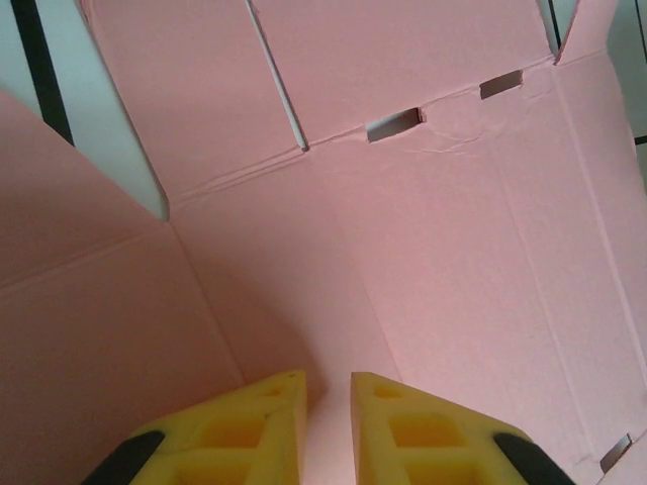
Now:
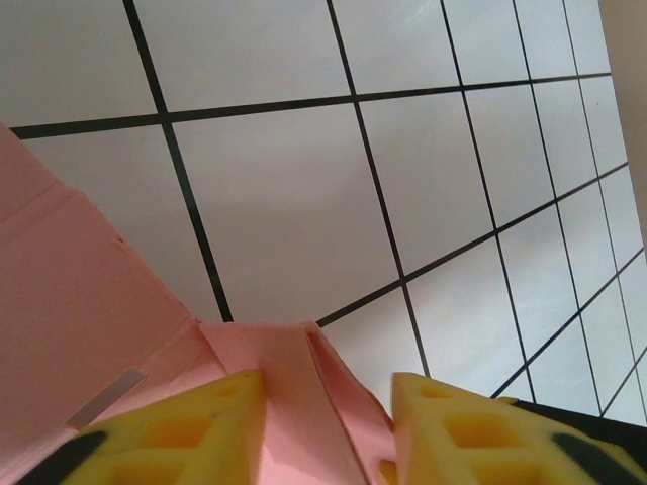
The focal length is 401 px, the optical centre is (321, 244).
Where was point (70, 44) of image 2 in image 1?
out of view
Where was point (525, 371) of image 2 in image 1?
out of view
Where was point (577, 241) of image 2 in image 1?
out of view
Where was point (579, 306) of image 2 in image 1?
out of view
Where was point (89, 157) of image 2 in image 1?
out of view
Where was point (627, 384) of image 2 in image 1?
out of view
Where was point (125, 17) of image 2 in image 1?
out of view
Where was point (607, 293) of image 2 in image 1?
out of view
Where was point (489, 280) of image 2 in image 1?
out of view
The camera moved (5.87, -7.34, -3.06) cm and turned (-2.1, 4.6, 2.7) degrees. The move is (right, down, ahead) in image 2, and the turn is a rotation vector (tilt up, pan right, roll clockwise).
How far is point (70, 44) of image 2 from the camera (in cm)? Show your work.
Same point in image 1: out of view, so can't triangulate
Depth by eye ≈ 13.3 cm
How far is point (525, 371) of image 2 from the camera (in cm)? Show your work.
Same point in image 1: out of view, so can't triangulate
Depth by eye ≈ 28.6 cm
